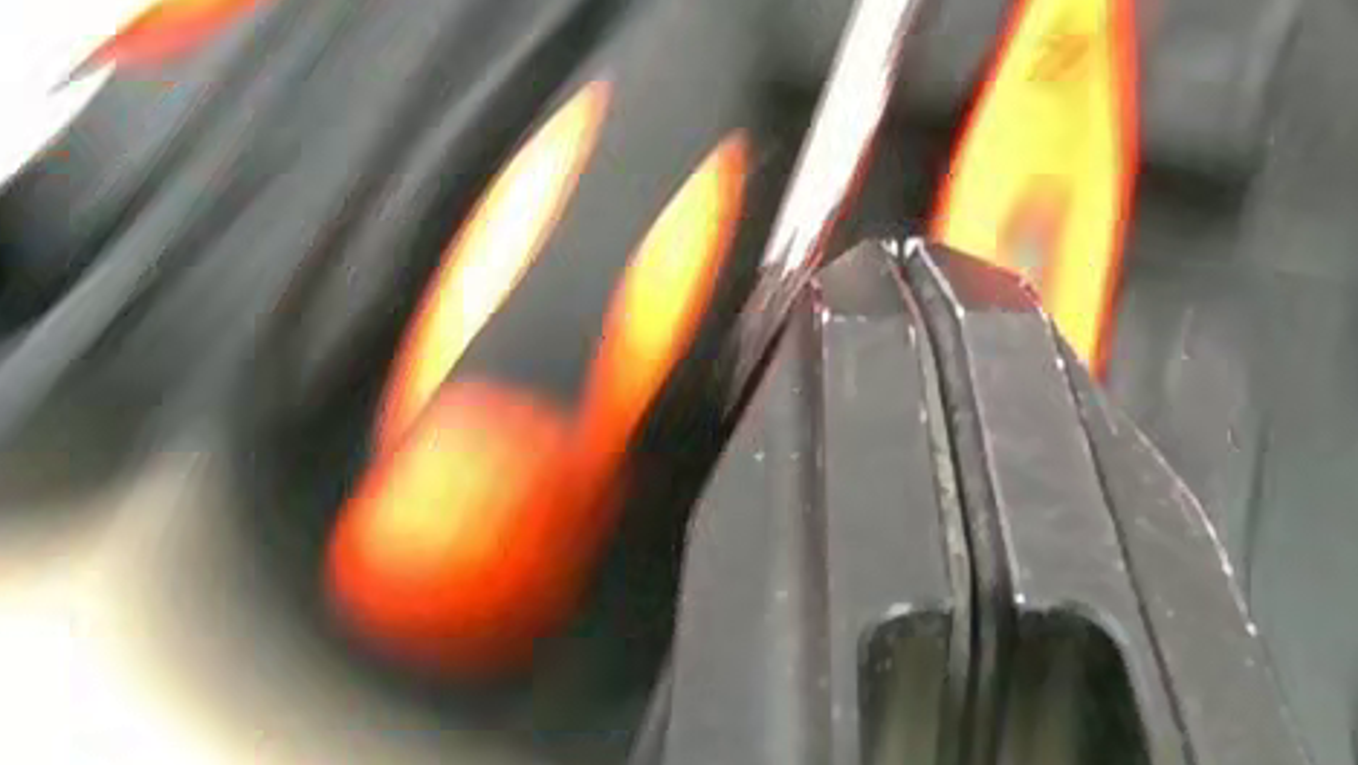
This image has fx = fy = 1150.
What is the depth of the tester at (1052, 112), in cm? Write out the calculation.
Real span ≈ 2.0 cm
Opposite edges: (977, 98), (1140, 129)
Apparent span = √((1140 - 977)² + (129 - 98)²) = 166 px
Distance from the camera = focal length · real span / apparent span = 1150 · 2.0 / 166 = 13.9 cm
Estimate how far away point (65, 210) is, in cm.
11.1
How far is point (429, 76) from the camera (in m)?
0.119
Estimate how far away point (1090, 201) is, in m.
0.121
